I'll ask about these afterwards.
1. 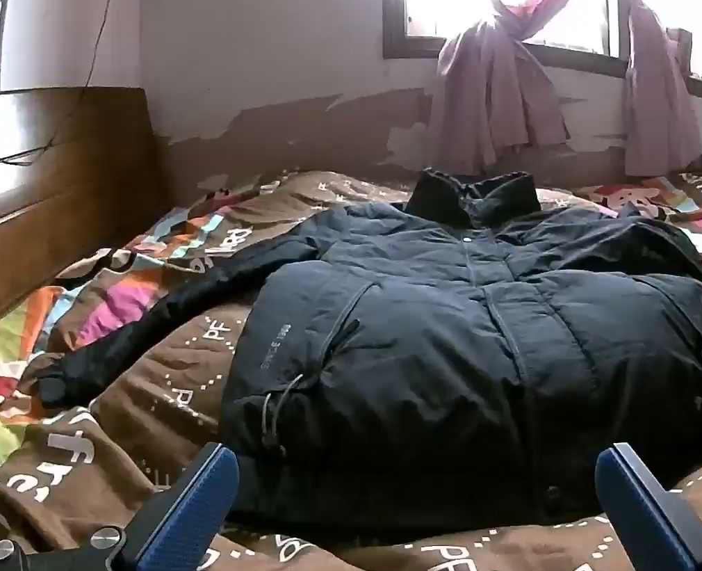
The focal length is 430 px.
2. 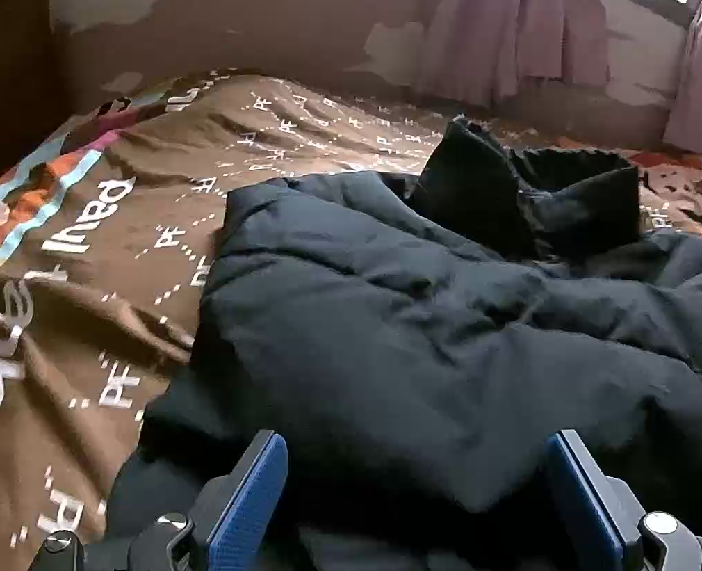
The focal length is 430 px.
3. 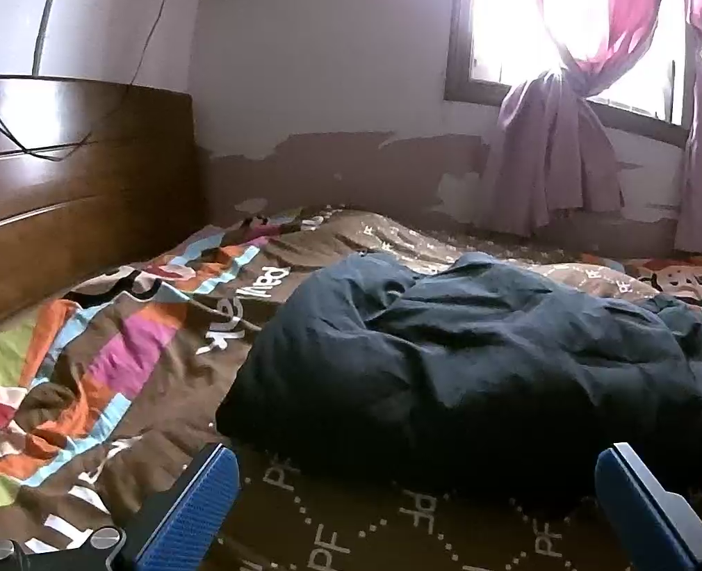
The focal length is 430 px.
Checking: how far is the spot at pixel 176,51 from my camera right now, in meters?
approximately 1.22 m

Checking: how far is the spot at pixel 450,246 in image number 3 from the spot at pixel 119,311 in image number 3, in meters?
approximately 0.82 m

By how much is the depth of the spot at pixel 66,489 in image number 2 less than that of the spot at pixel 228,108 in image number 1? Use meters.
1.22 m

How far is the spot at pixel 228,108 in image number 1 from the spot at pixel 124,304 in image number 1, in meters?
approximately 1.01 m

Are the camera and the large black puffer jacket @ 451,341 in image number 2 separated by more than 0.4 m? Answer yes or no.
no

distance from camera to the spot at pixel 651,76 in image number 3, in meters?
approximately 1.14 m

